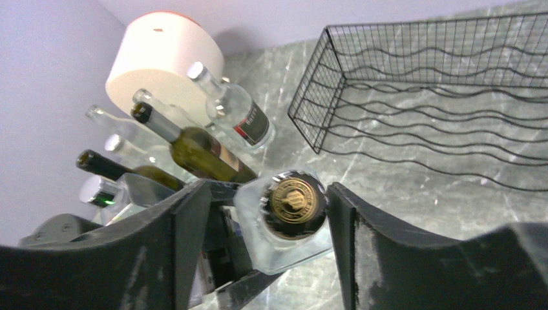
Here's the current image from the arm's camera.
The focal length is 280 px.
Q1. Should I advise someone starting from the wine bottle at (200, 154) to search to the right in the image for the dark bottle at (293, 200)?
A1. yes

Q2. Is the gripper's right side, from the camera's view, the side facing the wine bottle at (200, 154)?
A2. no

